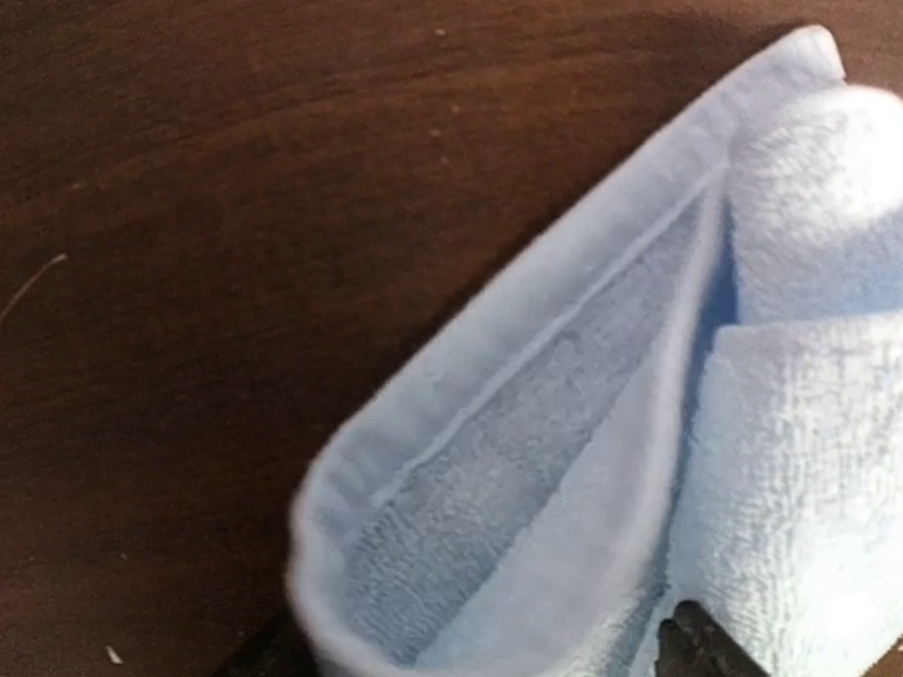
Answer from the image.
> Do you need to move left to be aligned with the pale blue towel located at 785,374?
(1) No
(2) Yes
(1) No
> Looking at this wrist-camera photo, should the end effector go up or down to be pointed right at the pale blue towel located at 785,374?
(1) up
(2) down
(1) up
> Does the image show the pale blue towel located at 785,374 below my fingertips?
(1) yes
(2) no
(2) no
